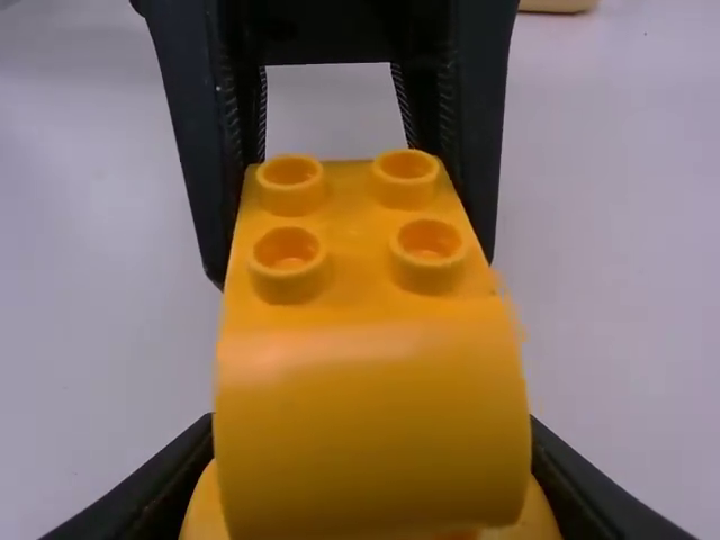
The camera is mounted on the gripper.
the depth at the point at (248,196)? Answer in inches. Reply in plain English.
Around 2.7 in.
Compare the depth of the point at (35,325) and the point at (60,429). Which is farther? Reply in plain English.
The point at (35,325).
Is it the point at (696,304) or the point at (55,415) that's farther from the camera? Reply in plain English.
My answer is the point at (696,304).
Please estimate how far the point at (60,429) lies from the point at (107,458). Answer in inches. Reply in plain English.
Just about 0.6 in.
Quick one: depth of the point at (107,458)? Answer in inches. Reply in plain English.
Looks like 4.0 in.
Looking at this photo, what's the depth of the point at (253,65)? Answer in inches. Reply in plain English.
Somewhere near 4.5 in.
